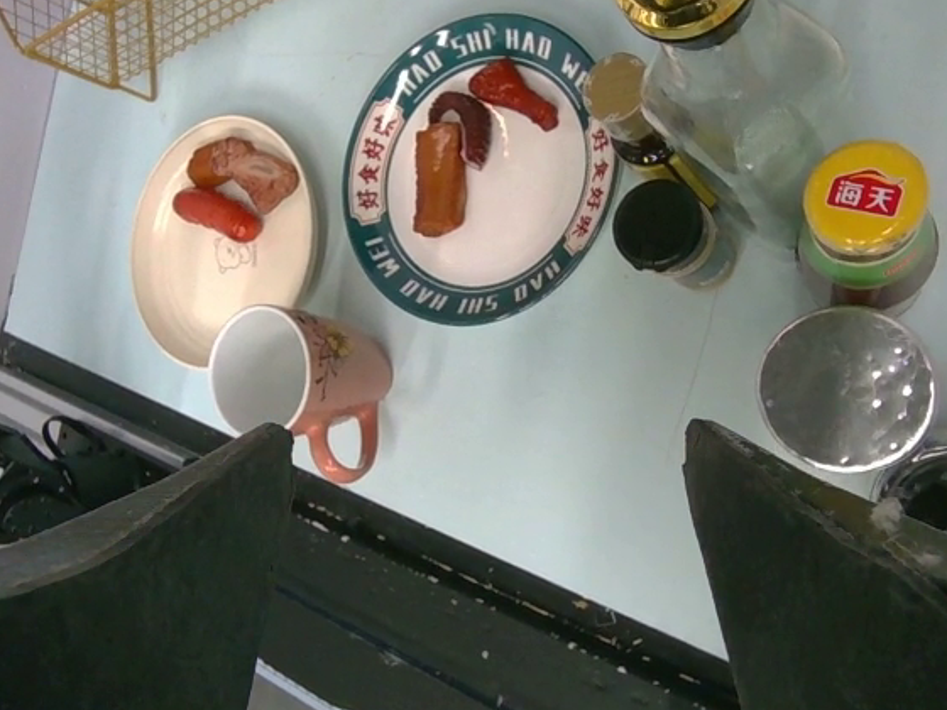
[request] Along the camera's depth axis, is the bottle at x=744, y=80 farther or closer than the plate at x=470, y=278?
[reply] Closer
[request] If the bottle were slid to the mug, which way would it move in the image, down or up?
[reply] Down
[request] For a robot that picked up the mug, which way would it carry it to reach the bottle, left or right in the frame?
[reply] Right
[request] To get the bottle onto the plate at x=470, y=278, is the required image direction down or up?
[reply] Down
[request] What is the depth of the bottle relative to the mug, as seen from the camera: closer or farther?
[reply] Closer
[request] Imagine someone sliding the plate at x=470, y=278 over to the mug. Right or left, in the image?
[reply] Left
